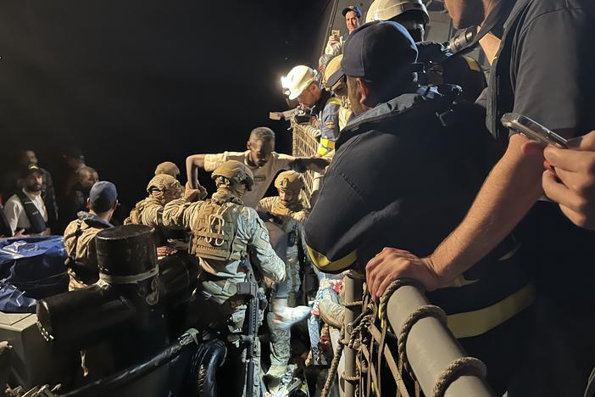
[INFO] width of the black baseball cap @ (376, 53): 0.18 m.
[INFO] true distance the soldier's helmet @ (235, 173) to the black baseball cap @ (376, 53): 1.60 m.
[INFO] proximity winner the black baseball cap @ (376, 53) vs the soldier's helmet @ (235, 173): The black baseball cap.
